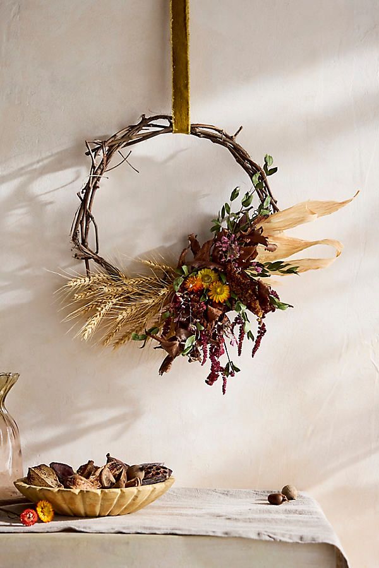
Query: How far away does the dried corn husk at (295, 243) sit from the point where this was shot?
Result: 168.0 centimeters.
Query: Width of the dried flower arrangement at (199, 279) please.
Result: 52.2 centimeters.
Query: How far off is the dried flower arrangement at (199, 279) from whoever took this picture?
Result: 165.9 centimeters.
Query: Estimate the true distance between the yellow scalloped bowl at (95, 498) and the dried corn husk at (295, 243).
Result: 55.0 centimeters.
